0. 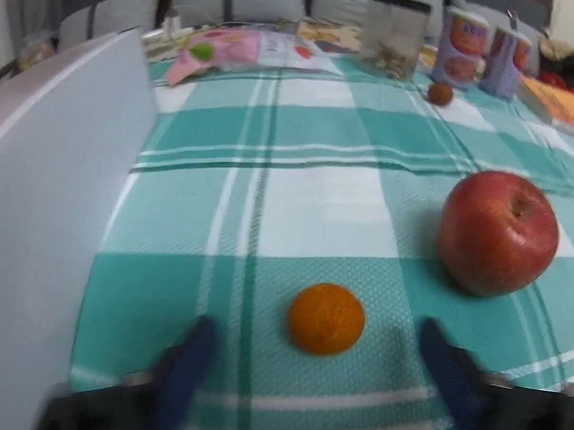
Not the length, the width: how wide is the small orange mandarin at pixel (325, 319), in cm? 3.2 cm
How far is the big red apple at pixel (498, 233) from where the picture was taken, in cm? 11.2 cm
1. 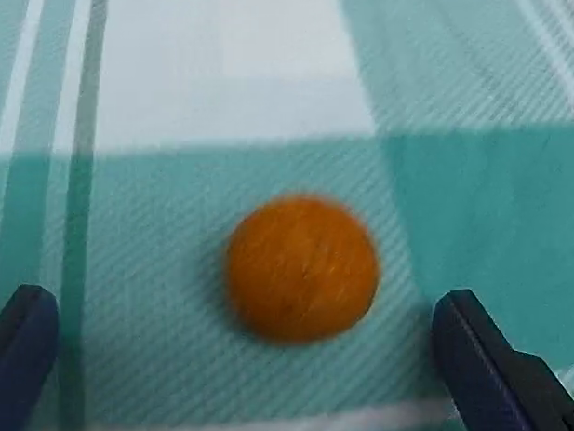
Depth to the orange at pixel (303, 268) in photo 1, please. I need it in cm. 10.6 cm
